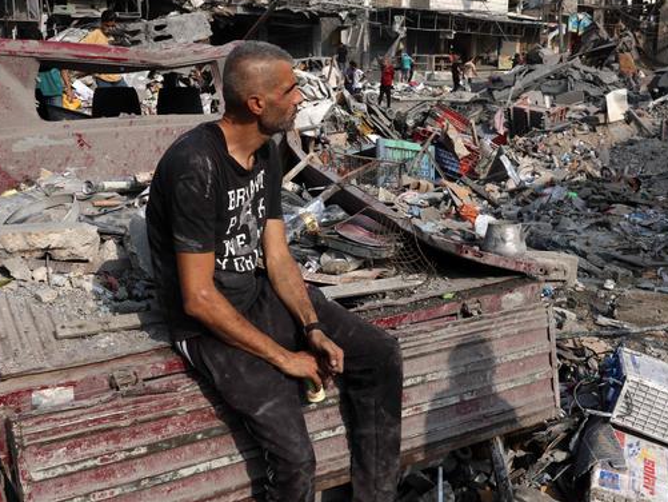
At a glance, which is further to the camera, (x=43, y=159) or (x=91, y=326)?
(x=43, y=159)

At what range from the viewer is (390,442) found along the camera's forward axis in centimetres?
255

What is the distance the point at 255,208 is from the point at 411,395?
1003 mm

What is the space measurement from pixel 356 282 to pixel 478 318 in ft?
1.91

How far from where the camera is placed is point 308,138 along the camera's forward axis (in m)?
6.85

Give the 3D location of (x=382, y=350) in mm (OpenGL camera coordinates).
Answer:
(185, -383, -2504)

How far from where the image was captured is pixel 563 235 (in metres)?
8.47

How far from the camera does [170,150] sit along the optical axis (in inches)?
91.0

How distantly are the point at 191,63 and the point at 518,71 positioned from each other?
16492 millimetres

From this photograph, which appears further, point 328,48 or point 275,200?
point 328,48

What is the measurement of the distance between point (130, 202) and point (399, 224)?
174cm

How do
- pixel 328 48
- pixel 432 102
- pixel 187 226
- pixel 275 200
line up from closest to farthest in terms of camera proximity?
pixel 187 226, pixel 275 200, pixel 432 102, pixel 328 48

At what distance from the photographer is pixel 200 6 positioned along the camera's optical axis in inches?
932

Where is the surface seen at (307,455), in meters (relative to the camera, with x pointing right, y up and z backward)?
(-0.09, -0.72, -2.27)

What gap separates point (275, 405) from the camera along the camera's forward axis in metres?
2.27

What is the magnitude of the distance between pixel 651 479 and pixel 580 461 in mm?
311

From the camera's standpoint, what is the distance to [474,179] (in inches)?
467

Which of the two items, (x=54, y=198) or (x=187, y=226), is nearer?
(x=187, y=226)

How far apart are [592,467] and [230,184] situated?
2075 millimetres

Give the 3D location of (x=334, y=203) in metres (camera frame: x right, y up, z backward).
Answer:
(0.00, 0.29, -4.03)

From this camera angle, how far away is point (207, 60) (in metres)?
4.83

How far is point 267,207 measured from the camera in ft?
8.86

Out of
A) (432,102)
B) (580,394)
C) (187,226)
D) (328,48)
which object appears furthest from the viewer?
(328,48)
